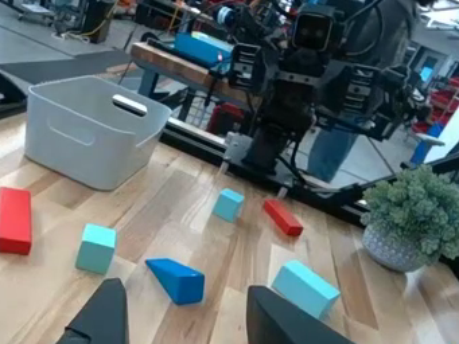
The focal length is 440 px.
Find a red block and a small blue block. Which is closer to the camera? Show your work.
Red block: pixel (284, 221), depth ≈ 62.1 cm
Small blue block: pixel (183, 281), depth ≈ 39.2 cm
Compare the depths: 39.2 < 62.1
Closer: small blue block
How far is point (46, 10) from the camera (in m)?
4.860
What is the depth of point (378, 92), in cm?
54.5
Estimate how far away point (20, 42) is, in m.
4.408
